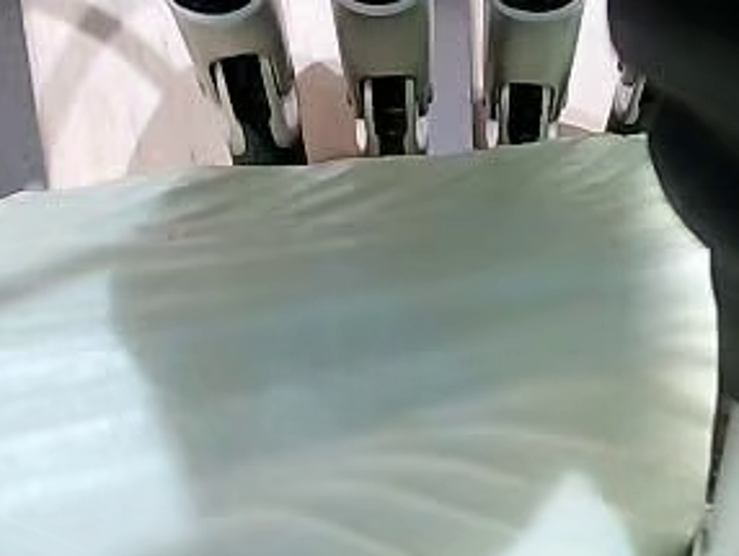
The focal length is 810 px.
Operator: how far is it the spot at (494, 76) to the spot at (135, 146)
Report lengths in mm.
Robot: About 61 mm, straight-line.
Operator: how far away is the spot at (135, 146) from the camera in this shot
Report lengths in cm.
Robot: 14.0 cm.
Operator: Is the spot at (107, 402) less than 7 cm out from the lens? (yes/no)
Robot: No
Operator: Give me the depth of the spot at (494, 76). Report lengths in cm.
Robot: Maybe 14.3 cm.
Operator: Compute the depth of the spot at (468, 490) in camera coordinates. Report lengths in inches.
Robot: Its depth is about 4.1 in.
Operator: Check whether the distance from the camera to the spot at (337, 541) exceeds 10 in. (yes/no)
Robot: No
